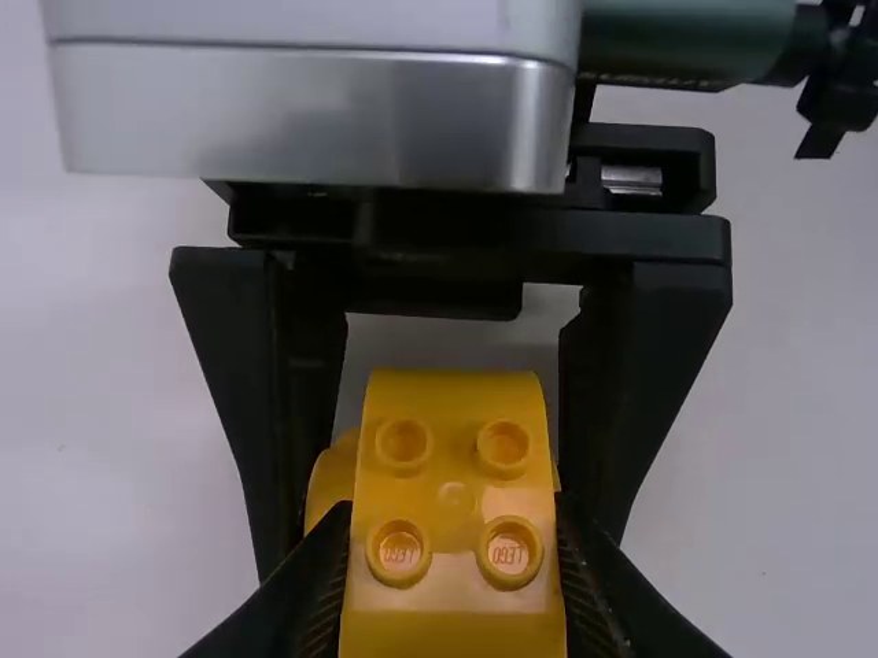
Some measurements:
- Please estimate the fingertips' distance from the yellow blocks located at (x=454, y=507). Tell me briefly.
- Looks like 1.1 centimeters.
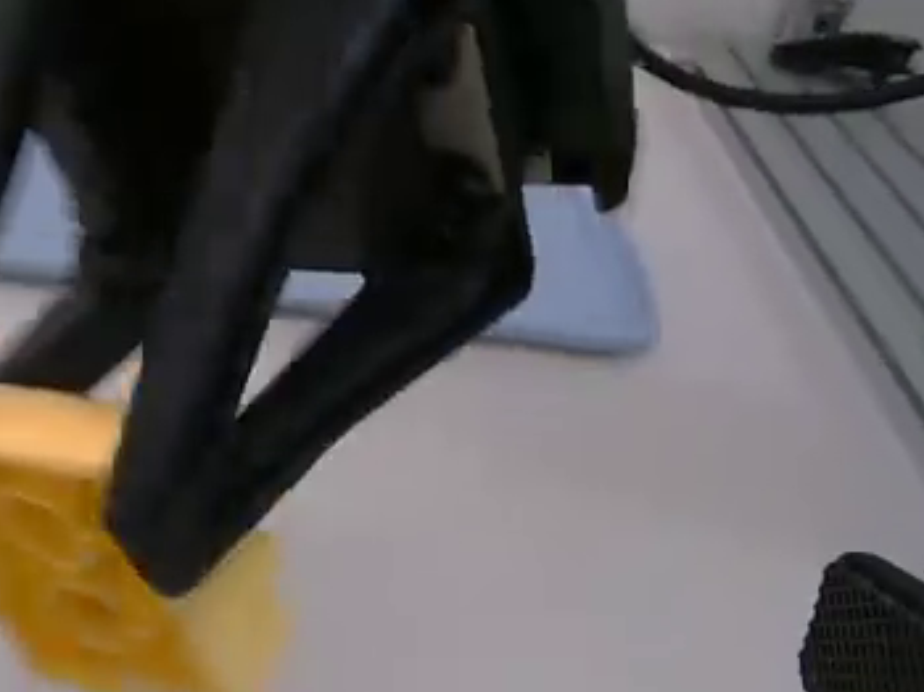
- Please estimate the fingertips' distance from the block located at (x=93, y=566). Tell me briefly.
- Looks like 2.6 centimeters.
